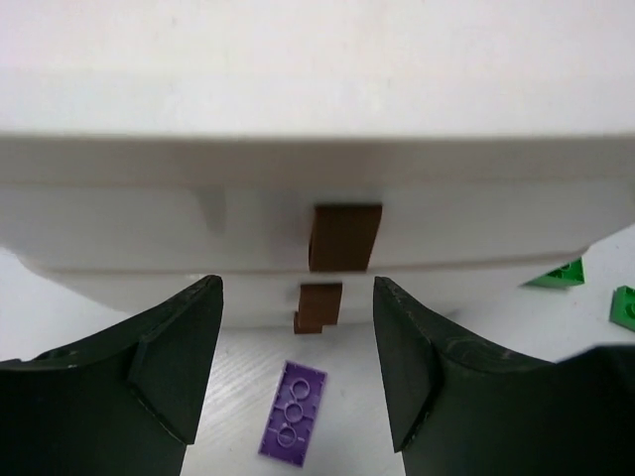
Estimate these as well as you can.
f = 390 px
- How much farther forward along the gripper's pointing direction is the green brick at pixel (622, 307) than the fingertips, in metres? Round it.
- 0.08 metres
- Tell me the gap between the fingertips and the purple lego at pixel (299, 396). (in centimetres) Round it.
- 16 centimetres
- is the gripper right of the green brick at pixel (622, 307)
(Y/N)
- N
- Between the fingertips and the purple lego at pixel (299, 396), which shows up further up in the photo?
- the fingertips
